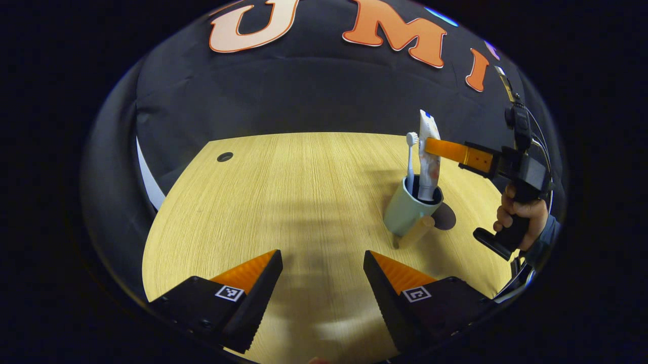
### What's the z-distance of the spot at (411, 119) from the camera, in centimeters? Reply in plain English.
51.7 cm from the camera.

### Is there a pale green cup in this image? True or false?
True

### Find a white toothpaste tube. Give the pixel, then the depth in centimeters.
(429, 162), 20.3 cm

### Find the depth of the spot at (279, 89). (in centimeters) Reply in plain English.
Roughly 40.4 cm from the viewpoint.

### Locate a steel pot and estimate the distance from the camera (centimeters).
I'd need a view that shows the steel pot, and this one doesn't.

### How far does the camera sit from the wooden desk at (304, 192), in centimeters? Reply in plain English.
34.9 cm from the camera.

